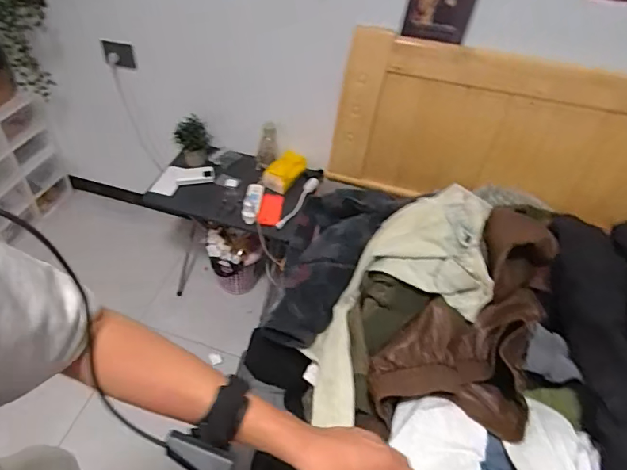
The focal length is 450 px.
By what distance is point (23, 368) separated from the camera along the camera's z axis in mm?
340

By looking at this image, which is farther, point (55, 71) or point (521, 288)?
point (55, 71)

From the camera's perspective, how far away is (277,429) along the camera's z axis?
429mm

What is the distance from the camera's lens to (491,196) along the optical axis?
1.425m

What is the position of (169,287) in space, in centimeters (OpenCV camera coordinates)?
(-65.4, 23.6, 194.2)

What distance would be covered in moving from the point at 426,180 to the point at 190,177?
829 millimetres

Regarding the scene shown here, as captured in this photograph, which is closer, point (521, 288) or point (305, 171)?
point (521, 288)

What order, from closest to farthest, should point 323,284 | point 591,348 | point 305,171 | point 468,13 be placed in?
point 591,348
point 323,284
point 468,13
point 305,171

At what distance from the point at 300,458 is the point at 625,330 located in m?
0.694

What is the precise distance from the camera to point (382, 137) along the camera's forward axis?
1.454m

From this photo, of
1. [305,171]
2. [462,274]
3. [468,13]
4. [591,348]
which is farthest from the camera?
[305,171]

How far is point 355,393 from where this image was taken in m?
0.821

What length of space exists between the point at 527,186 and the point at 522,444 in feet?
2.879

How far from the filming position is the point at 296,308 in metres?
1.088

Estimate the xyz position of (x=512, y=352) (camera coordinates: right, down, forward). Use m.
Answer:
(0.390, 0.235, 0.934)

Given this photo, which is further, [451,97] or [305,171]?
[305,171]

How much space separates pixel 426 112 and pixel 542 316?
0.667 metres

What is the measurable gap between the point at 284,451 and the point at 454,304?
2.068 ft

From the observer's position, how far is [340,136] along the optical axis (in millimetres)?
1483

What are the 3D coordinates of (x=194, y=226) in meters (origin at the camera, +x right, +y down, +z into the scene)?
(-0.539, -0.038, 1.956)

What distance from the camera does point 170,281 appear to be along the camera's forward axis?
6.428 ft

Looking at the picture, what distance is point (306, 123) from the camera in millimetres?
1583

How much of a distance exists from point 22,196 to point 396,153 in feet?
5.926
